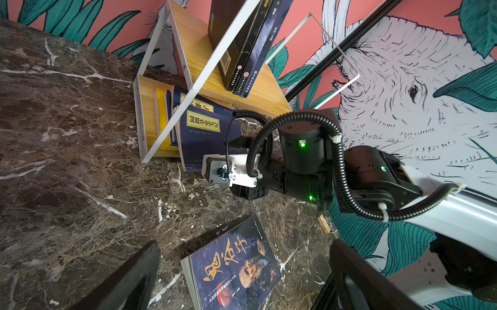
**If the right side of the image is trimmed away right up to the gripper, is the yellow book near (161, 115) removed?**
no

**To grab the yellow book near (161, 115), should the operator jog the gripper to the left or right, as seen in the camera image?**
left

